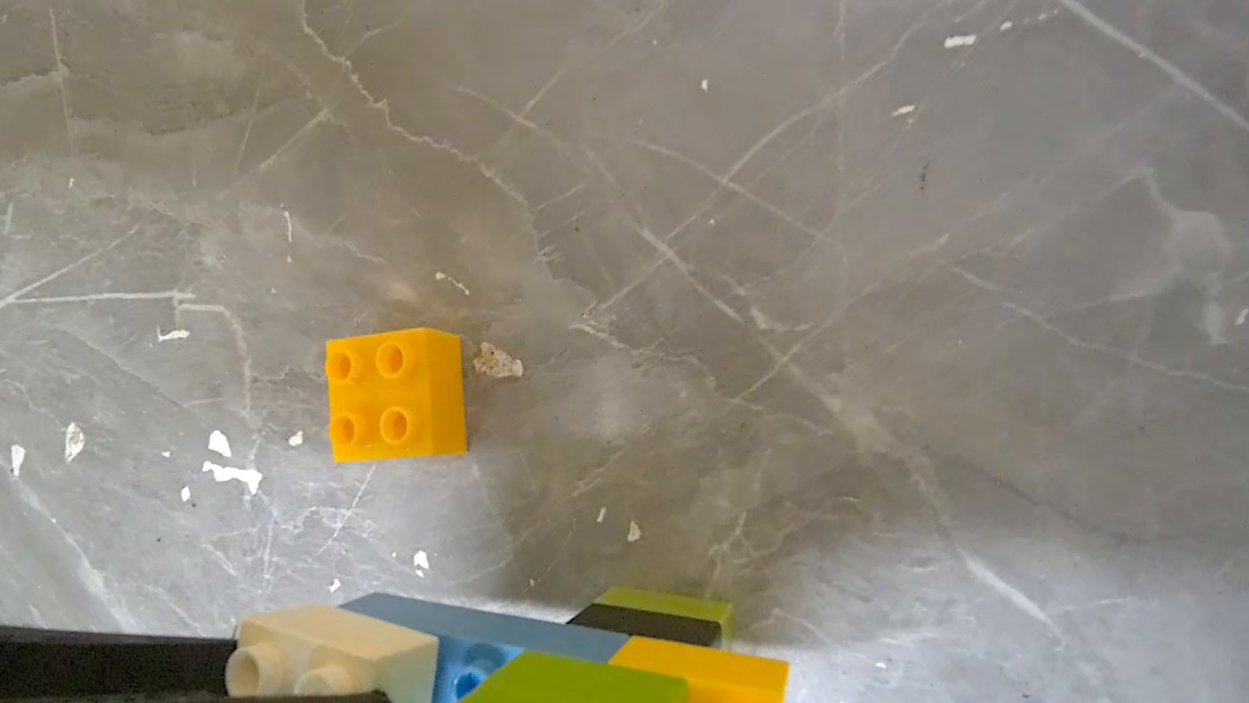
<question>Could you tell me the width of the yellow brick at (396, 375)?</question>
<answer>Approx. 1.3 inches.</answer>
<question>Can you estimate how far the lime green brick at (632, 599) is from the blue brick at (481, 639)?</question>
<answer>Approx. 1.9 inches.</answer>
<question>Which is nearest the camera out of the blue brick at (481, 639) and the yellow brick at (396, 375)?</question>
<answer>The blue brick.</answer>
